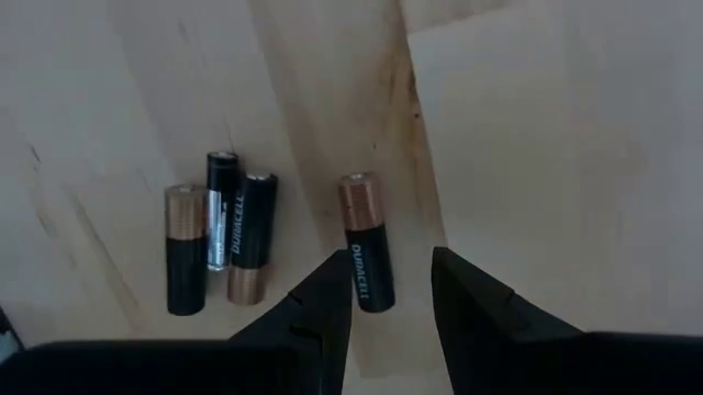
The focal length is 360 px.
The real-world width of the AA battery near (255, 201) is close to 13 mm.
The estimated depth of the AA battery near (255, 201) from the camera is 121 mm.
